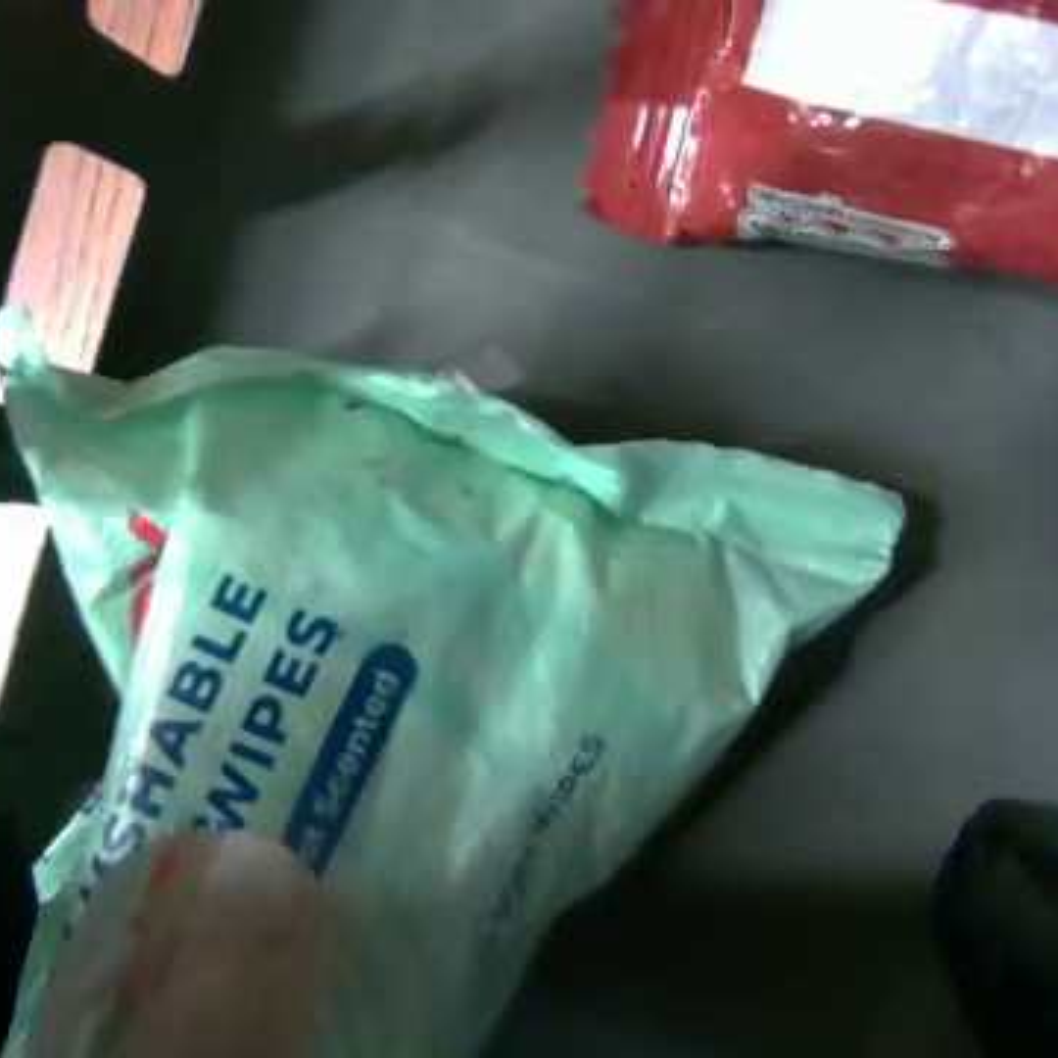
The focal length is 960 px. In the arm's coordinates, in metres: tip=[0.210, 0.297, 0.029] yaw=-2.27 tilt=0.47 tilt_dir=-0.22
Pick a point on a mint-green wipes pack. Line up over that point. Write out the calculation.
Mint-green wipes pack: at (421, 706)
Where the gripper would land: (479, 868)
Error right in the image ≈ 0.001 m
Error up in the image ≈ 0.020 m
Image right, in the arm's axes = (cos(yaw), sin(yaw)) = (cos(-2.27), sin(-2.27)) = (-0.644, -0.765)
Image up, in the arm's axes = (-sin(yaw), cos(yaw)) = (0.765, -0.644)
Move = error right * image right + error up * image up = 0.001 * (-0.644, -0.765) + 0.020 * (0.765, -0.644) = (0.015, -0.014) m
New position = tip + move = (0.210, 0.297) + (0.015, -0.014) = (0.225, 0.283) m
Length of the move = sqrt(0.015^2 + (-0.014)^2) = 0.021 m
Lined up already (within 0.02 m)? 0.021 >= 0.02, so no
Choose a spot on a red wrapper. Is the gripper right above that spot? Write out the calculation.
Red wrapper: at (1009, 133)
Where the gripper would land: (479, 868)
Error right in the image ≈ 0.046 m
Error up in the image ≈ 0.067 m
Image right, in the arm's axes = (cos(yaw), sin(yaw)) = (cos(-2.27), sin(-2.27)) = (-0.644, -0.765)
Image up, in the arm's axes = (-sin(yaw), cos(yaw)) = (0.765, -0.644)
Move = error right * image right + error up * image up = 0.046 * (-0.644, -0.765) + 0.067 * (0.765, -0.644) = (0.022, -0.078) m
New position = tip + move = (0.210, 0.297) + (0.022, -0.078) = (0.232, 0.219) m
Length of the move = sqrt(0.022^2 + (-0.078)^2) = 0.081 m
Lined up (within 0.02 m)? 0.081 >= 0.02, so no
